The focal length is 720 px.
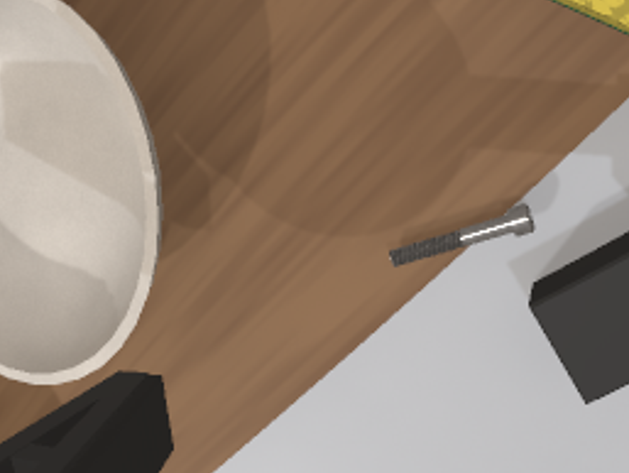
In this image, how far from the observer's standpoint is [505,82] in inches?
5.53

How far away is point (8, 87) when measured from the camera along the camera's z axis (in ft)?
0.59

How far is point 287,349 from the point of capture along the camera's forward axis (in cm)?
17.4

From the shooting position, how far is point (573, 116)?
13.7 centimetres

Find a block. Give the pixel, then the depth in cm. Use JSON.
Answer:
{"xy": [627, 310], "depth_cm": 12.8}

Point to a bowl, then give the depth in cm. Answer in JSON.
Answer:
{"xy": [20, 182], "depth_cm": 18.7}

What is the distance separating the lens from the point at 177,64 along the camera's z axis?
0.17 meters

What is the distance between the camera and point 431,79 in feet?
0.48

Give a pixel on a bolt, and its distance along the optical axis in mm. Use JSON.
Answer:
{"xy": [466, 236], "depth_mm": 146}

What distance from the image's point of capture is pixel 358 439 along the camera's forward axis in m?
0.17
